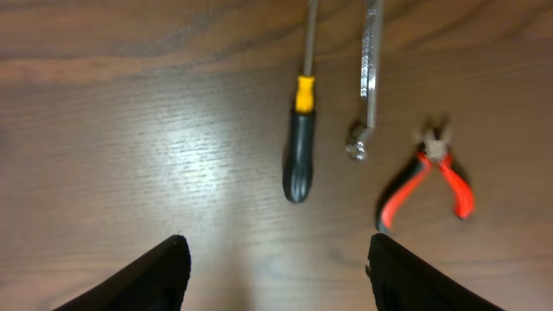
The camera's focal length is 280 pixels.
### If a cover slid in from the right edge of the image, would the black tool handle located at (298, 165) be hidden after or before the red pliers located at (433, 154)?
after

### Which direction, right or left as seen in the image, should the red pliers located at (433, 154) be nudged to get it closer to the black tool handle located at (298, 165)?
left

